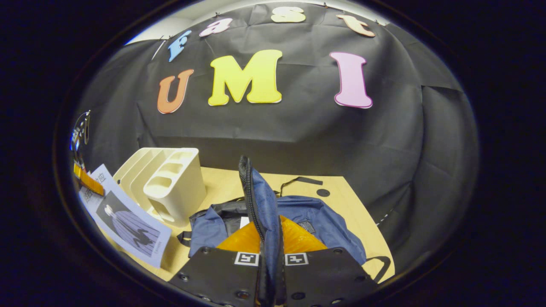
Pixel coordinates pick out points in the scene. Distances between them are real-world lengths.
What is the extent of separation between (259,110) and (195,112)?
0.34 meters

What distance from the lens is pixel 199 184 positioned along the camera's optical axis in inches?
16.46

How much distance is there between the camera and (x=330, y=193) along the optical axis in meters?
0.50

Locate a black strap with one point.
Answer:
(388, 264)

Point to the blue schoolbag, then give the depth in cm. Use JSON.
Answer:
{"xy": [316, 221], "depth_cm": 30.3}

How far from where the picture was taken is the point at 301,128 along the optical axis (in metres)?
0.52

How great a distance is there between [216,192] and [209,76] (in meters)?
0.63

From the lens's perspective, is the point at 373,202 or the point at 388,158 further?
the point at 373,202

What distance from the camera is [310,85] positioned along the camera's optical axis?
44.1 centimetres

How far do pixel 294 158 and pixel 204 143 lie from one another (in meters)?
0.44

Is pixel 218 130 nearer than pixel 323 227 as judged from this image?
No

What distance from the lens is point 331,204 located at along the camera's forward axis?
438 millimetres

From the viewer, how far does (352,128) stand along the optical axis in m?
0.47

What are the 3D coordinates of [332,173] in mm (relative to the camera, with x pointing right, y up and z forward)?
(288, -37, 607)

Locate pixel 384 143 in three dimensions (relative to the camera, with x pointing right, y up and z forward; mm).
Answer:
(502, 112, 455)

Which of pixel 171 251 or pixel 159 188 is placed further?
pixel 159 188

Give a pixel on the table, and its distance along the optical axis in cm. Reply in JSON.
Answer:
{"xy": [341, 192], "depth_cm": 50.2}

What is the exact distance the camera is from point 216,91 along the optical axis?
1.748ft

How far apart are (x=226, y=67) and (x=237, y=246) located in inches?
28.99

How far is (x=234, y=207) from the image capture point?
349 millimetres

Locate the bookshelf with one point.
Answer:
[166,187]
